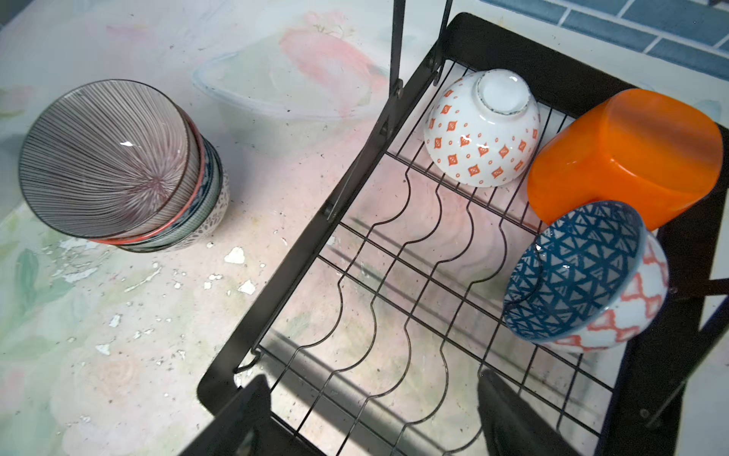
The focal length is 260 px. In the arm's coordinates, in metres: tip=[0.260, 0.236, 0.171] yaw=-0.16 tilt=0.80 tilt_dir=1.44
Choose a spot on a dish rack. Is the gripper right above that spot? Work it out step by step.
Dish rack: at (300, 244)
Where the gripper would land: (373, 353)
Error right in the picture ≈ -0.057 m
Error up in the picture ≈ 0.080 m
Picture right, in the arm's axes = (cos(yaw), sin(yaw)) = (cos(-0.16), sin(-0.16)) = (0.987, -0.159)
Picture up, in the arm's axes = (-sin(yaw), cos(yaw)) = (0.159, 0.987)
Move = error right · picture right + error up · picture up = -0.057 · (0.987, -0.159) + 0.080 · (0.159, 0.987) = (-0.044, 0.088) m
Goal = tip + move = (0.260, 0.236) + (-0.044, 0.088) = (0.216, 0.324) m
Distance to move = √((-0.044)² + 0.088²) = 0.098 m
Lined up (within 0.02 m)? 0.098 ≥ 0.02, so no
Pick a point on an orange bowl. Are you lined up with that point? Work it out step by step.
Orange bowl: at (627, 158)
Where the gripper would land: (373, 353)
Error right in the picture ≈ 0.185 m
Error up in the picture ≈ 0.128 m
Picture right, in the arm's axes = (cos(yaw), sin(yaw)) = (cos(-0.16), sin(-0.16)) = (0.987, -0.159)
Picture up, in the arm's axes = (-sin(yaw), cos(yaw)) = (0.159, 0.987)
Move = error right · picture right + error up · picture up = 0.185 · (0.987, -0.159) + 0.128 · (0.159, 0.987) = (0.203, 0.097) m
Goal = tip + move = (0.260, 0.236) + (0.203, 0.097) = (0.463, 0.333) m
Distance to move = √(0.203² + 0.097²) = 0.225 m
Lined up (within 0.02 m)? 0.225 ≥ 0.02, so no
